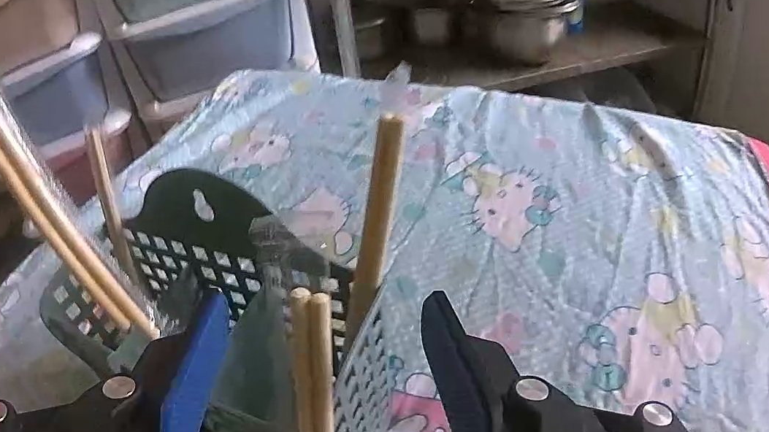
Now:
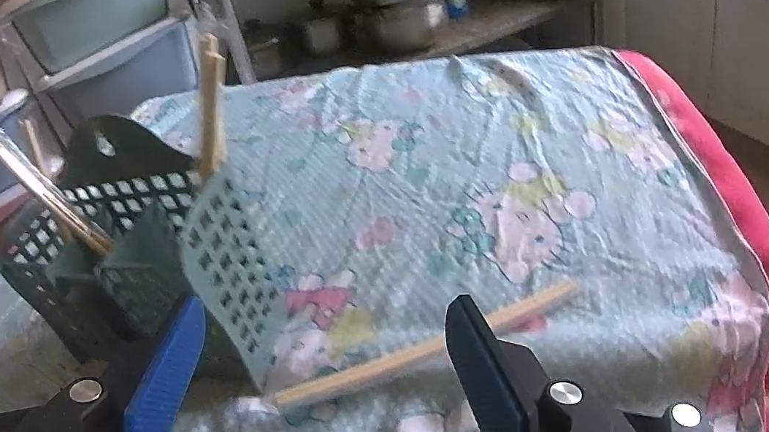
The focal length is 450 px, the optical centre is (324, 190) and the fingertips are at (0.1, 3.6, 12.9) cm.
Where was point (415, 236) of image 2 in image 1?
[545, 350]
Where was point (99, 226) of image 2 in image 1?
[176, 299]
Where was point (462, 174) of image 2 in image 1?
[600, 276]
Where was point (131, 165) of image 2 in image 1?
[235, 241]
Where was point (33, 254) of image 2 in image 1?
[73, 318]
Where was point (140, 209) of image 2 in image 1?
[239, 286]
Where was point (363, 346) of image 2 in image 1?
out of view
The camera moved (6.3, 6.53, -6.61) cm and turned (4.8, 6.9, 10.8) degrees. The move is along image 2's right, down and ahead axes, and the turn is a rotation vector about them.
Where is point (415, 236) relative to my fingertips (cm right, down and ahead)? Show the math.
Same point in image 1: (545, 350)
Lens distortion: too large to triangulate
Depth by eye ≈ 32.4 cm
Right of the camera = (x - centre x) × depth / focal length = (415 - 324) × 32.4 / 450 = 6.6 cm
Down from the camera = (y - centre y) × depth / focal length = (236 - 190) × 32.4 / 450 = 3.3 cm
From the fingertips = (right, down, depth) - fingertips = (6.6, 3.3, 32.4) - (0.1, 3.6, 12.9) = (6.5, -0.3, 19.5) cm
Between the fingers? no
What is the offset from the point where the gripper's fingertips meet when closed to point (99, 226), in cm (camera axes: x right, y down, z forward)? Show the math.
Same point in image 1: (176, 299)
Lens distortion: noticeable, but triangulation still works here
Corrected for the turn = (176, 299) rotated by (-4.8, -6.9, -10.8) degrees = (137, 379)
Shift in y = 379 - 226 = 153 px
Pixels from centre = 379 - 190 = 189 px
Depth = (focal length × move down - pixels from centre × move ahead) / shift = (450 × 6.53 - 189 × (-6.61)) / 153 = (2938.5 - (-1249.29)) / 153 = 4187.79 / 153 = 27.4 cm
Right of the camera ≈ -15.1 cm
Down from the camera ≈ 2.4 cm
From the fingertips = (right, down, depth) - fingertips = (-15.1, 2.4, 27.4) - (0.1, 3.6, 12.9) = (-15.2, -1.2, 14.5) cm
Between the fingers? no
